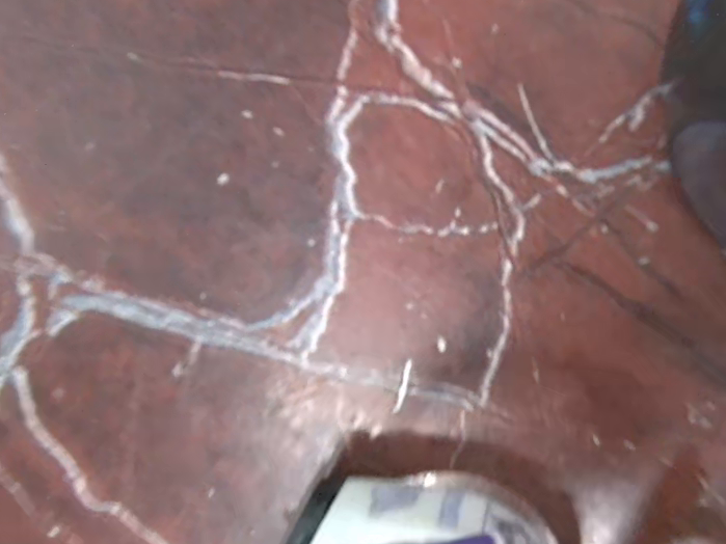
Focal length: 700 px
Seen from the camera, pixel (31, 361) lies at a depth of 0.142 meters.
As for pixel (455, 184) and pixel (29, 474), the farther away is pixel (29, 474).
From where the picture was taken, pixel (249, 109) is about 0.123 meters away.
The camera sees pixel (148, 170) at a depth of 0.129 meters.
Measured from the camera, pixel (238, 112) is 0.123 meters away.
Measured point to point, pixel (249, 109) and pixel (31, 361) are 0.062 meters apart.
